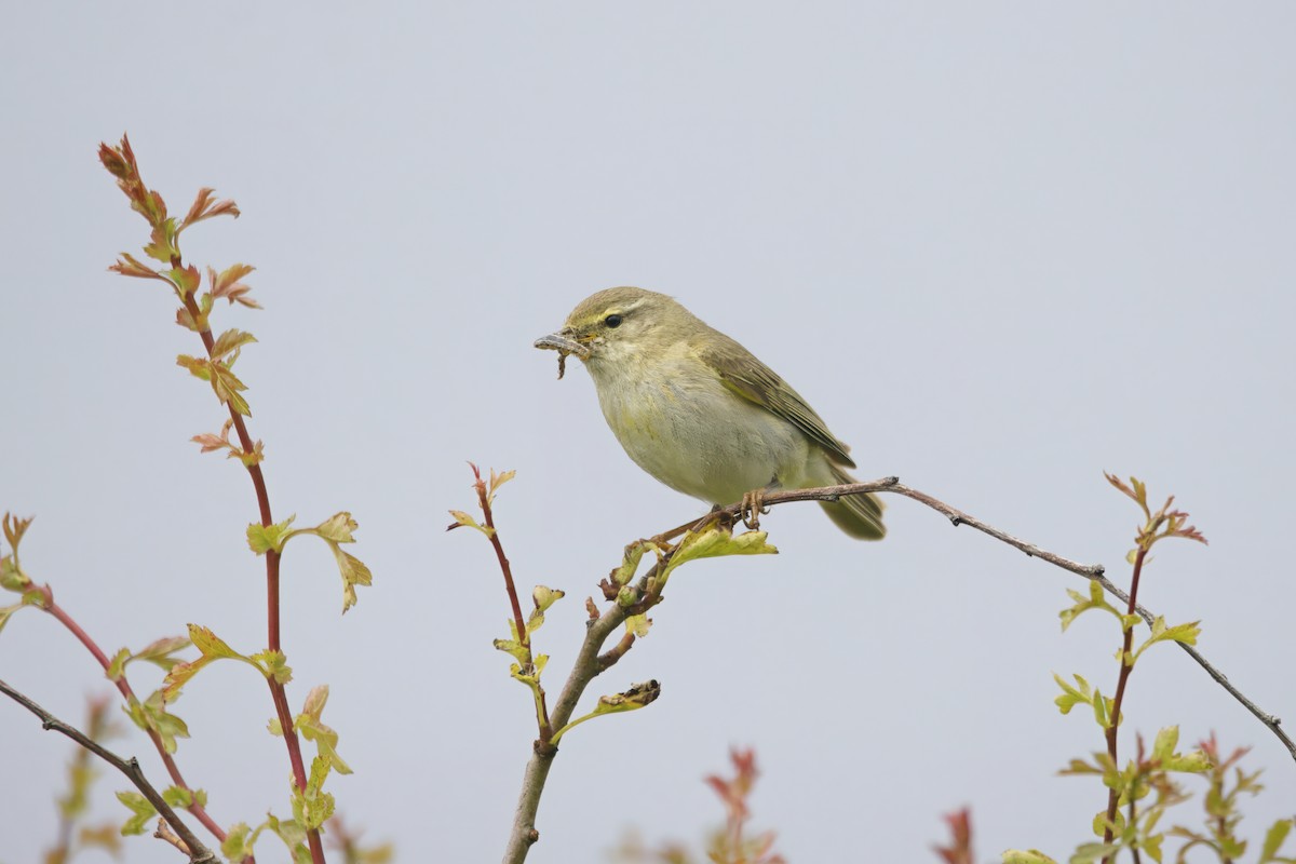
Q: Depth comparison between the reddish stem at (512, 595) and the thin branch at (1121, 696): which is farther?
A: I'd go with the reddish stem.
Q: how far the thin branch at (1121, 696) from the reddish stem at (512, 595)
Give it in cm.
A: roughly 18.4 cm
